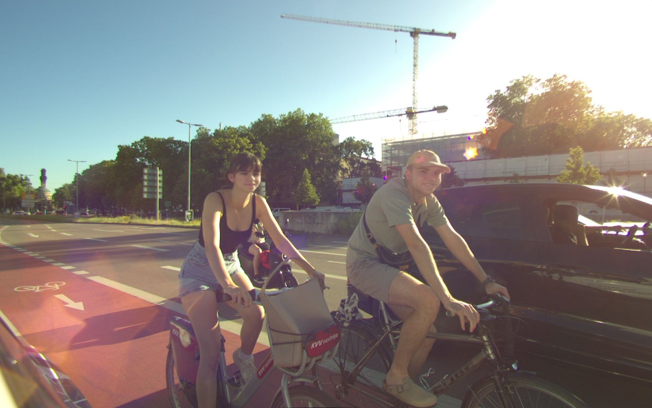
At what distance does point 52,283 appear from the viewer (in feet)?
22.7

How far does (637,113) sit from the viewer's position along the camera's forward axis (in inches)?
2140

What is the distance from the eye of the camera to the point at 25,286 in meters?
6.75

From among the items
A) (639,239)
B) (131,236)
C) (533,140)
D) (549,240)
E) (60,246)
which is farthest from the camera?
(533,140)

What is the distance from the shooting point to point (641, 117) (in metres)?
53.7

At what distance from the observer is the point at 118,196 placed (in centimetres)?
7675

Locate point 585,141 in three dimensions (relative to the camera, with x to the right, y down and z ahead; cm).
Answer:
(3558, -804, 4547)

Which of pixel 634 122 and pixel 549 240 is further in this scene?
pixel 634 122

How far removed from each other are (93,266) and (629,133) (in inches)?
2796

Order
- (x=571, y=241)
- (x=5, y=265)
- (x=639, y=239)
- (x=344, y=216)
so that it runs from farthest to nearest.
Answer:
(x=5, y=265) → (x=639, y=239) → (x=571, y=241) → (x=344, y=216)

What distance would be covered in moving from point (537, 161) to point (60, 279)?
48.9 meters

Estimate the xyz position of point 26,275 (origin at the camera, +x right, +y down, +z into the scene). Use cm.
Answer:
(-673, 162, 775)

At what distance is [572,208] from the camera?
3367mm

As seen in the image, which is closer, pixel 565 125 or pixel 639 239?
pixel 639 239

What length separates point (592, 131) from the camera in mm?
45572

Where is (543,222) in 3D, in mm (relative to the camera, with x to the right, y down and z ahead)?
(1817, 154, 2772)

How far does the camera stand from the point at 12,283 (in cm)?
699

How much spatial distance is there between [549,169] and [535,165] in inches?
74.2

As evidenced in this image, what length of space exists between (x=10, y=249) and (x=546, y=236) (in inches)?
699

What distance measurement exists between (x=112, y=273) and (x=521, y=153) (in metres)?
56.2

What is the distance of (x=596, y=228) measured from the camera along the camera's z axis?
3.35m

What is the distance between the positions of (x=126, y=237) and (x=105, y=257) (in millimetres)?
9437

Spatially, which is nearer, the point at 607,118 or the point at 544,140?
the point at 544,140
